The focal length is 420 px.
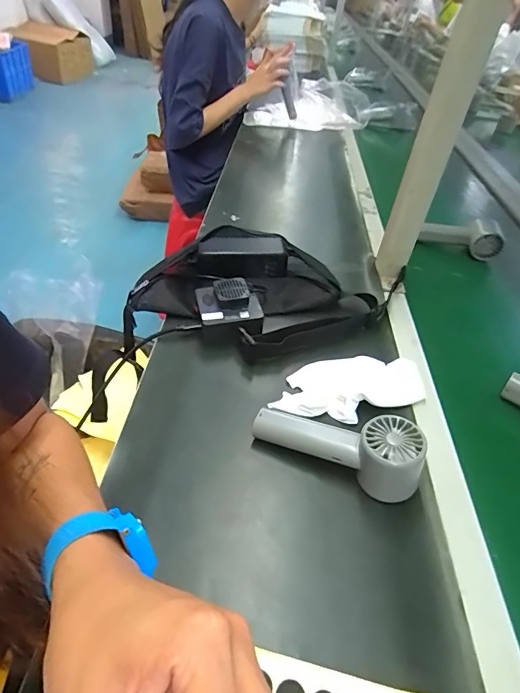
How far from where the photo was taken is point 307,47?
6.594ft

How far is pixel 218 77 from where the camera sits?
1.190 meters

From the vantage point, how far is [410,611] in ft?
1.016

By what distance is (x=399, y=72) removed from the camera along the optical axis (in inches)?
89.46

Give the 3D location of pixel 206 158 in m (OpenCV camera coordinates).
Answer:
(-0.160, -0.563, 1.262)

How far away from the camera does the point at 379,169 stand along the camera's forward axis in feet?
4.355

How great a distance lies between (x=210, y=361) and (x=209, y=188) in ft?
2.949

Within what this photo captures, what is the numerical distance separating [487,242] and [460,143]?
0.779 meters

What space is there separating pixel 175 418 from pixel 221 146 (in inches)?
41.03

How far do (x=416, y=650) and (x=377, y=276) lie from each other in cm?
47.7

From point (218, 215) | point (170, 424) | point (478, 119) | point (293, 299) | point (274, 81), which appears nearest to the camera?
point (170, 424)

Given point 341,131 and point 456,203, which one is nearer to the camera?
point 456,203

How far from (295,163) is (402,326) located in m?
0.752

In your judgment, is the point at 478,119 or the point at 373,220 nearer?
the point at 373,220

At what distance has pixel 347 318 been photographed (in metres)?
0.560

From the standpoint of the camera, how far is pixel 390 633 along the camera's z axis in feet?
0.980

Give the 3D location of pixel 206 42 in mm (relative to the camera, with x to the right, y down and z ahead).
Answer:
(-142, -809, 1121)

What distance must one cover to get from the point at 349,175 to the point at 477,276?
18.10 inches

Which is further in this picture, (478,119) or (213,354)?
(478,119)

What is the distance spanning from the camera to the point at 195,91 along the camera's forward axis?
1.104 m

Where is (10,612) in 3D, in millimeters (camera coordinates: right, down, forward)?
(-111, 118, 187)

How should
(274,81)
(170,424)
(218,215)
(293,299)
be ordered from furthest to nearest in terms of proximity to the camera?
(274,81), (218,215), (293,299), (170,424)

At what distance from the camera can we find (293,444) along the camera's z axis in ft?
1.324
